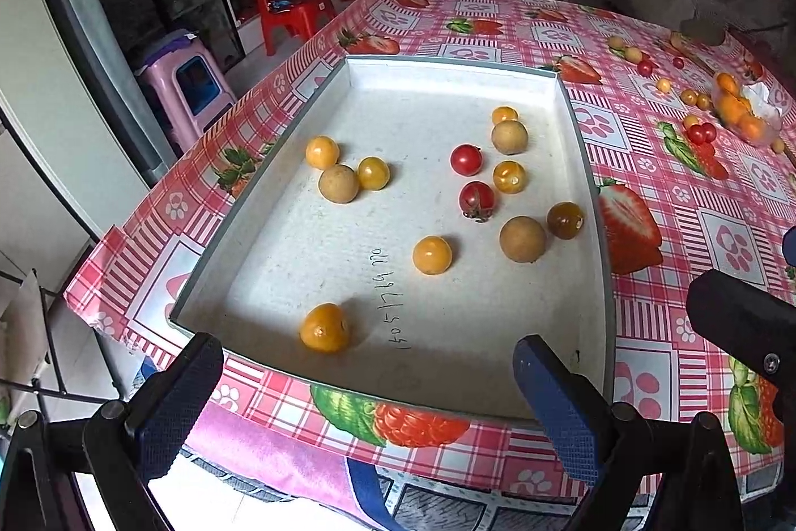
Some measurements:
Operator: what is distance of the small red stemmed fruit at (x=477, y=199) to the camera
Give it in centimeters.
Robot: 19.5 cm.
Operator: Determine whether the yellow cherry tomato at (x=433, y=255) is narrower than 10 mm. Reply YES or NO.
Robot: NO.
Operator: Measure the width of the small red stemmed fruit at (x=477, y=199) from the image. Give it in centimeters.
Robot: 2.2 cm.
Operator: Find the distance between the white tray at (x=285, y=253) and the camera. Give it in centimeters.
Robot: 21.3 cm.
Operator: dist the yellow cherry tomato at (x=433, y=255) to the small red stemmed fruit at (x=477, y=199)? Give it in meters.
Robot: 0.046 m.
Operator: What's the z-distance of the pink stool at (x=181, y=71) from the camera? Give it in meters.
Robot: 1.125 m.
